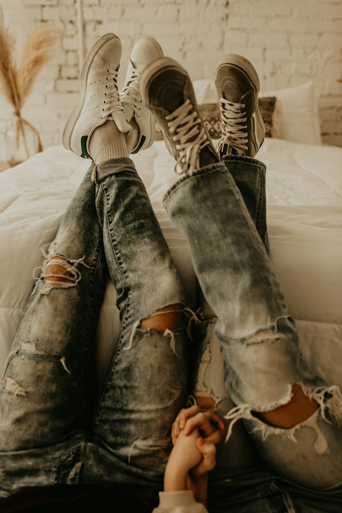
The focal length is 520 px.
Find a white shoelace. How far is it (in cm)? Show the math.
Position in the image: (184, 133)
Edge pixels: (185, 101), (190, 172)
Size in pixels = √((190 − 185)² + (172 − 101)²) = 71 px
True size ≈ 12.2 cm
Distance from the camera = focal length × true size / size in pixels = 520 × 12.2 / 71 = 89.4 cm
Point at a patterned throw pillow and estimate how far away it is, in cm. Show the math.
Position in the image: (215, 118)
Edge pixels: (156, 129), (274, 110)
Size in pixels = √((274 − 156)² + (129 − 110)²) = 120 px
True size ≈ 48.4 cm
Distance from the camera = focal length × true size / size in pixels = 520 × 48.4 / 120 = 209.7 cm
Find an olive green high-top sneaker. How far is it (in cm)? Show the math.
Position in the image: (177, 114)
Edge pixels: (154, 61), (199, 166)
Size in pixels = √((199 − 154)² + (166 − 61)²) = 114 px
True size ≈ 19.6 cm
Distance from the camera = focal length × true size / size in pixels = 520 × 19.6 / 114 = 89.4 cm
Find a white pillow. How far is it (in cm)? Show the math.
Position in the image: (292, 110)
Edge pixels: (193, 84), (318, 121)
Size in pixels = √((318 − 193)² + (121 − 84)²) = 130 px
True size ≈ 58.5 cm
Distance from the camera = focal length × true size / size in pixels = 520 × 58.5 / 130 = 234.0 cm
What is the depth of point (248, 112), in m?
1.069
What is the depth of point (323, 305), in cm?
94.6
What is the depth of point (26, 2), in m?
2.535
